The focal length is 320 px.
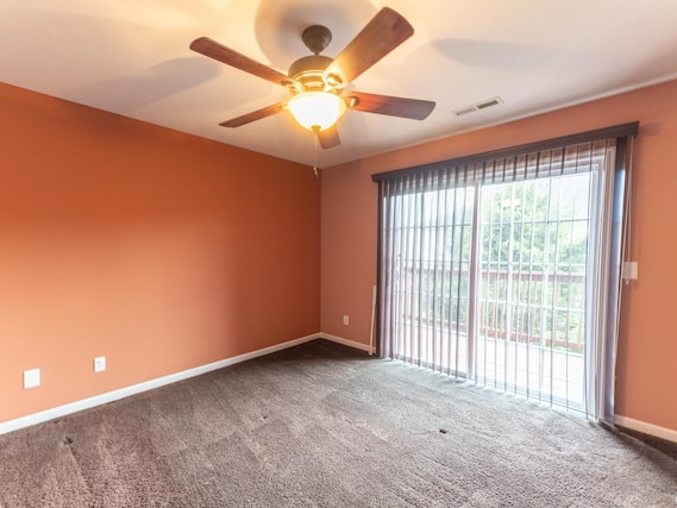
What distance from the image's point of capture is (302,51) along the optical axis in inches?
72.1

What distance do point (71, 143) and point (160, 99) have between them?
781 millimetres

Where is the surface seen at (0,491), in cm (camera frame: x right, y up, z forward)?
(-183, -128, 164)

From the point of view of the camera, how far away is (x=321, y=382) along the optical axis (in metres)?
3.08

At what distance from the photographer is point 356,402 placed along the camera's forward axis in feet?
8.92

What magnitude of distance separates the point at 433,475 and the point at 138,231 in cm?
291

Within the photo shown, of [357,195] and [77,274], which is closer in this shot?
[77,274]

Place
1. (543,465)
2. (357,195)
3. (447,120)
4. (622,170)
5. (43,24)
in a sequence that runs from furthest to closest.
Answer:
(357,195) > (447,120) > (622,170) > (543,465) > (43,24)

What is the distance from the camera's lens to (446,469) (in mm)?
1951

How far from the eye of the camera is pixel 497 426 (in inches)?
95.0

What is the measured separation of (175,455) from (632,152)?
3.72 metres

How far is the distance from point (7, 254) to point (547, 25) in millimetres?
3630

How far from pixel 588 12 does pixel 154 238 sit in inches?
131

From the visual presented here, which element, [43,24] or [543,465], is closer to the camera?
[43,24]

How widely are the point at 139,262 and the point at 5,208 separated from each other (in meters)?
0.94

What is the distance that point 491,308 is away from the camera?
3002mm

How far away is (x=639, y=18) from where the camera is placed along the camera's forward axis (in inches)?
65.3

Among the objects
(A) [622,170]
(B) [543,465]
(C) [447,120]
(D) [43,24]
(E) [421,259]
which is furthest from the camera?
(E) [421,259]

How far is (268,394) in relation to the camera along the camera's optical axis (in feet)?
9.21

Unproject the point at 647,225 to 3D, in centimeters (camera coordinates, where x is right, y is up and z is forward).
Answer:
(215, 20, 233)

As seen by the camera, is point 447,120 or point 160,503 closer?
point 160,503

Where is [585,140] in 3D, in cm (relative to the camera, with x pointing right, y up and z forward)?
(185, 85, 249)

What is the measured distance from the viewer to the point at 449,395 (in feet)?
9.43
